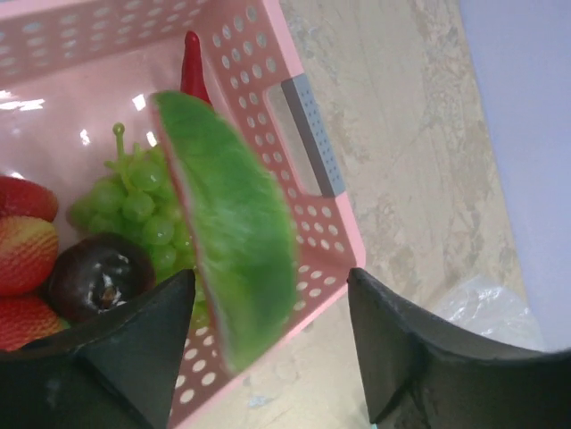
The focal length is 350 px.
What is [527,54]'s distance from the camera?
400mm

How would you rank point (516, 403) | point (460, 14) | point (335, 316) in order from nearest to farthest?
point (516, 403) < point (335, 316) < point (460, 14)

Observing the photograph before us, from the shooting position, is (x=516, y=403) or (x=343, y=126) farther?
(x=343, y=126)

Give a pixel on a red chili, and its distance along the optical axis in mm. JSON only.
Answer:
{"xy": [192, 67], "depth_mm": 229}

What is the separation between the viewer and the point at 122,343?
0.081m

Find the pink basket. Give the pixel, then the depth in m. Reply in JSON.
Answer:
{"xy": [260, 80], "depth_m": 0.220}

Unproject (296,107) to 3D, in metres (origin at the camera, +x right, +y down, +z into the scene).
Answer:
(0.004, -0.067, 0.212)

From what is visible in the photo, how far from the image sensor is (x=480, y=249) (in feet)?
1.642

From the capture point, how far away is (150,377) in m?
0.097

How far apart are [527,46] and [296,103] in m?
0.352

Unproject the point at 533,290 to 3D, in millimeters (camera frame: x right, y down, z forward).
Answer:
(426, 126, 599)

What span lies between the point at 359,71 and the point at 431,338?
0.315 m

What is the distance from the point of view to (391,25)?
356 millimetres

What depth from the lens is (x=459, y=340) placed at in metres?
0.074

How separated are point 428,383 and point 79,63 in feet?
0.793

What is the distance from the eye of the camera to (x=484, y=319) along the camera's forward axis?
0.508 metres

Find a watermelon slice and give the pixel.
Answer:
(236, 242)

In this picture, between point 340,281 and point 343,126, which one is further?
point 343,126

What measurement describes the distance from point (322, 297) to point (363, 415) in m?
0.243

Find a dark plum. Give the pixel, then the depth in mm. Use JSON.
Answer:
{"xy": [94, 278], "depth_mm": 170}

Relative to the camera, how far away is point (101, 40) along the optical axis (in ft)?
0.617
